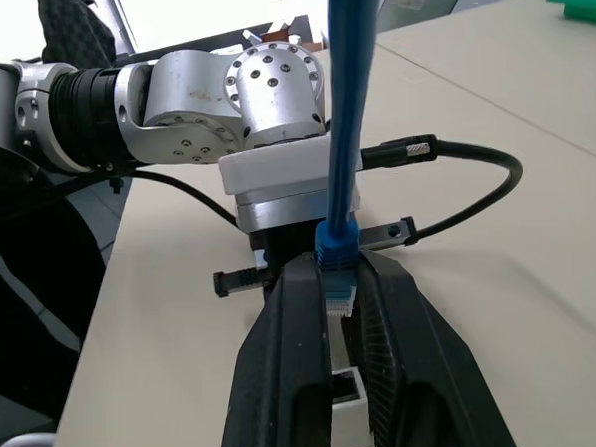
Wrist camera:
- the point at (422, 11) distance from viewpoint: 96.2 cm
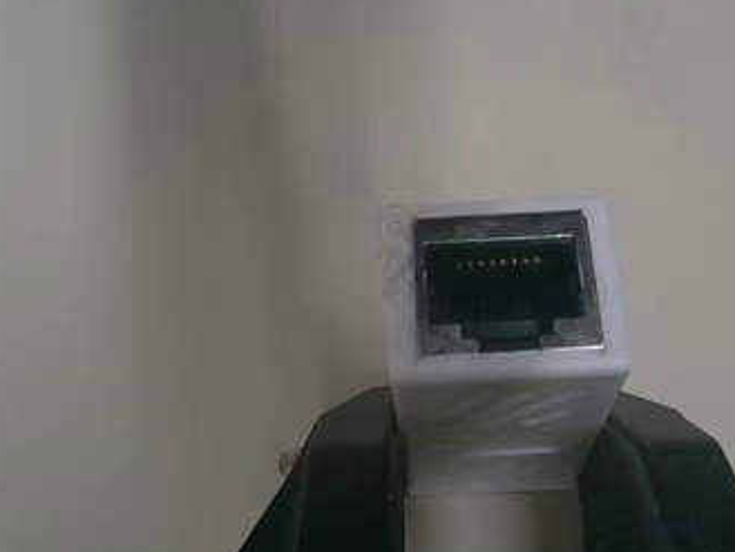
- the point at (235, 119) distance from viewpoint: 13.2 cm
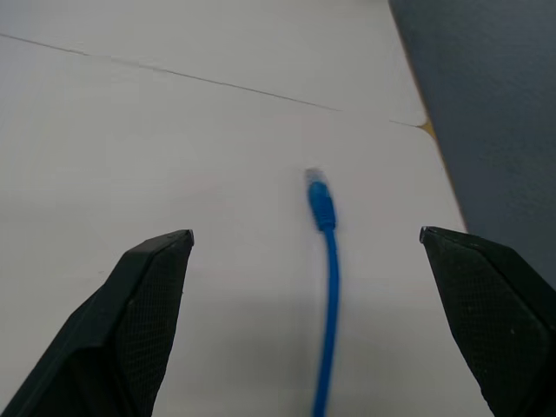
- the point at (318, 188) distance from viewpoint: 19.7 cm
